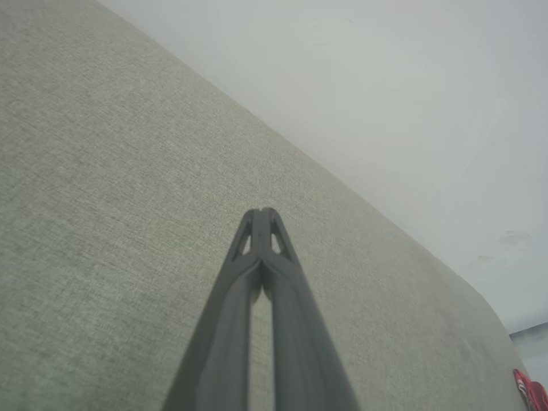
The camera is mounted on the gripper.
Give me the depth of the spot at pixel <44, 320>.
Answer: 0.128 m
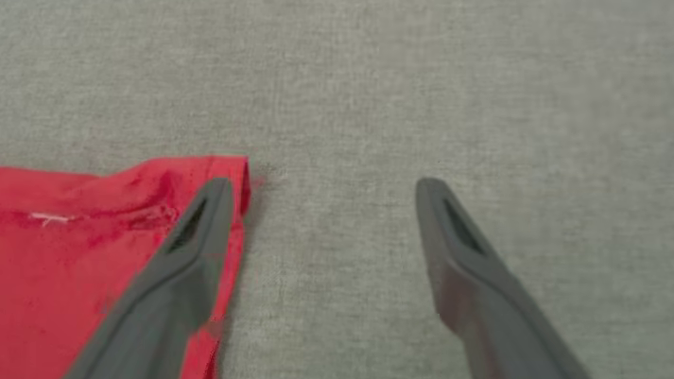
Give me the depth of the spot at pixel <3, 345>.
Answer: 0.158 m
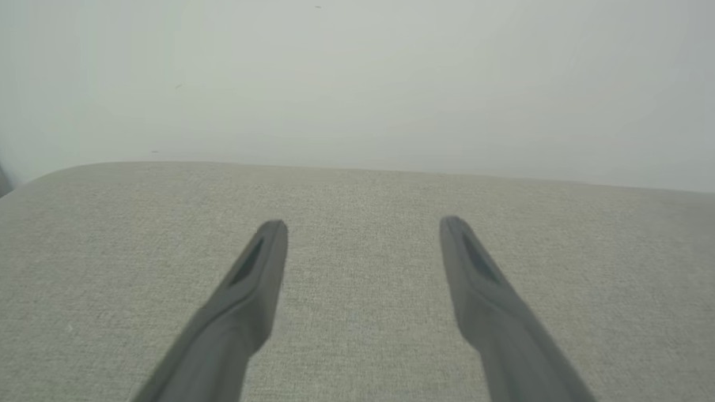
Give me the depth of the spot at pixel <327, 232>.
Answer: 0.335 m
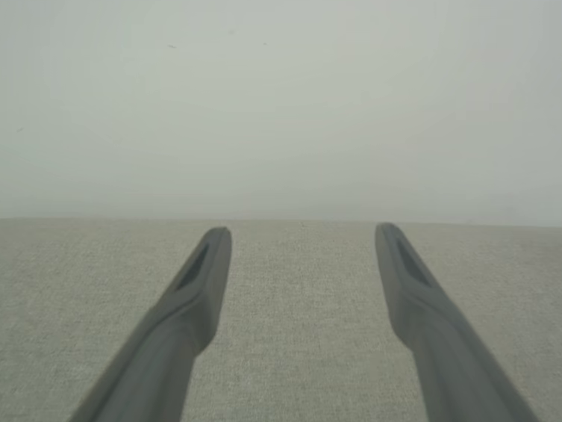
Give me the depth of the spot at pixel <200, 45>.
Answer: 0.482 m
